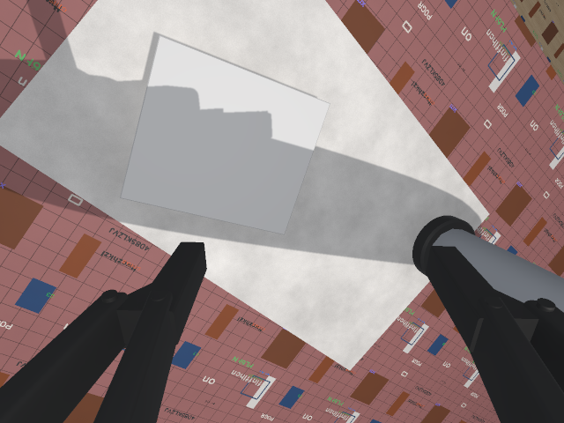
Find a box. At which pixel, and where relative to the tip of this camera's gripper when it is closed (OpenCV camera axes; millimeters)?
(221,140), offset (-69, -84, 186)

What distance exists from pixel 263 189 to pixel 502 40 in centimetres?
34.7

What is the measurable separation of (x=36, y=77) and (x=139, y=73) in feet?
0.27

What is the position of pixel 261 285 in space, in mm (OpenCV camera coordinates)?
(-25, 88, 433)

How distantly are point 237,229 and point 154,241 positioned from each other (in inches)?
3.46

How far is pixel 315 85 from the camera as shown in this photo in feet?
1.25

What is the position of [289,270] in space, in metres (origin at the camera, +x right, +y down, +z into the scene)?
(0.009, 0.072, 0.439)

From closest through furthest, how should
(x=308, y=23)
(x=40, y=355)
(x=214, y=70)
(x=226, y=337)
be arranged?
1. (x=40, y=355)
2. (x=214, y=70)
3. (x=308, y=23)
4. (x=226, y=337)

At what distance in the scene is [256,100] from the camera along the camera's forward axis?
0.33m

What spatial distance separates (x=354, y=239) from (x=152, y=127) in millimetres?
271

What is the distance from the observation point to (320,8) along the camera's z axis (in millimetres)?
357

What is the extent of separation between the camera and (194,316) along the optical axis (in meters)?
0.42

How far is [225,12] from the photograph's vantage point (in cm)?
33.3

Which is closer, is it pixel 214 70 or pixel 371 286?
pixel 214 70

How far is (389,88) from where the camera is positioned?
40.6 cm

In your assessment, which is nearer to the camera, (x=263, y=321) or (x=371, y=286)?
(x=263, y=321)

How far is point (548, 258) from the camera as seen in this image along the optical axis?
58.6cm

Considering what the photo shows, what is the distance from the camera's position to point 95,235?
360mm
